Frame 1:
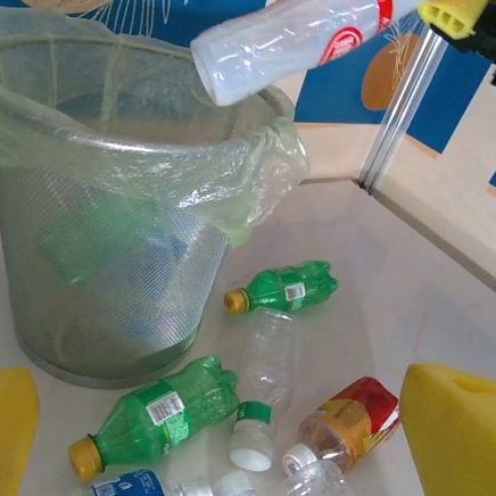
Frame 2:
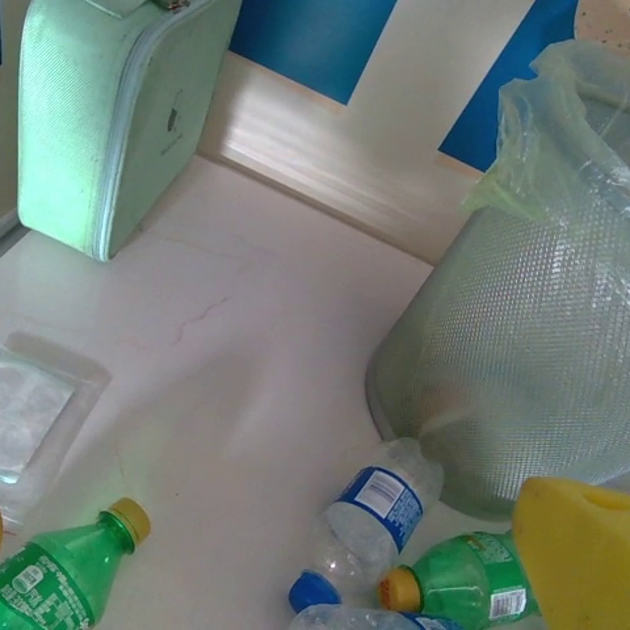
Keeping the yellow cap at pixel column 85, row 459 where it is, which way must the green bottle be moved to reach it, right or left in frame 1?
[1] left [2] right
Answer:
1
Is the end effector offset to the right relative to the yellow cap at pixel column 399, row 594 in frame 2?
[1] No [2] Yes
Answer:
1
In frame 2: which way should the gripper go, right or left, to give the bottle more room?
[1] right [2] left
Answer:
2
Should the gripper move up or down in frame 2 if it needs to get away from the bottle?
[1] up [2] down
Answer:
1
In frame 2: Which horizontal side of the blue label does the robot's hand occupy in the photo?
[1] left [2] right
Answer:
1
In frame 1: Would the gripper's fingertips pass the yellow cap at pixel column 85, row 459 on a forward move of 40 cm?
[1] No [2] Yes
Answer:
2
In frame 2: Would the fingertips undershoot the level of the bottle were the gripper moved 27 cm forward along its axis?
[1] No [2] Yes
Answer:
1
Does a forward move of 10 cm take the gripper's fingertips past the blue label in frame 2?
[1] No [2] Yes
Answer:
1
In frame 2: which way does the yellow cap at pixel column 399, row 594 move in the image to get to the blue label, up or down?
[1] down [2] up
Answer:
2
